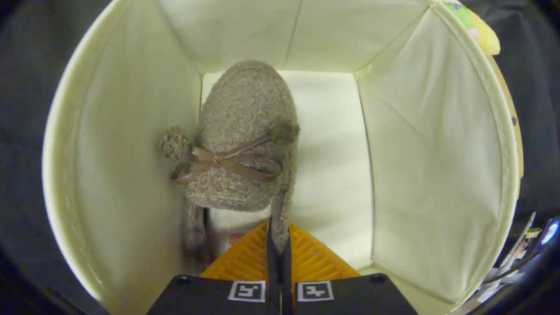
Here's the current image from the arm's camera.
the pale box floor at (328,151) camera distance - 0.221 metres
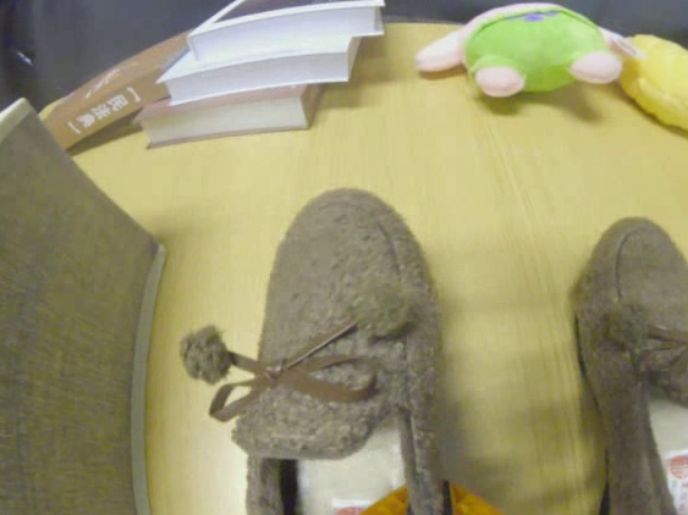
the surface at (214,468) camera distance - 0.189 metres
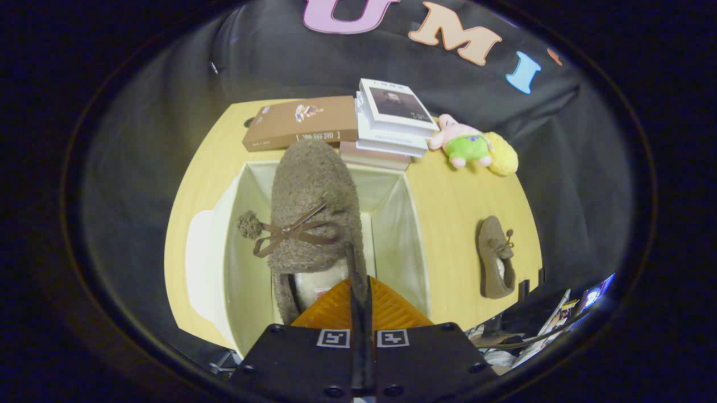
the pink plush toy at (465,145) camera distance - 0.438 metres
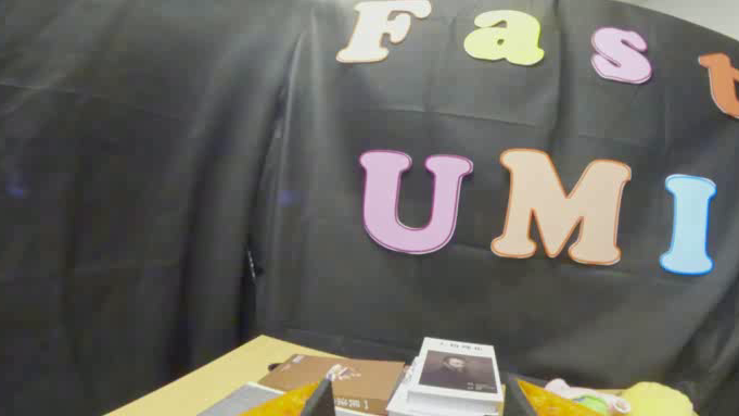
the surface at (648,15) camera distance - 0.750 metres
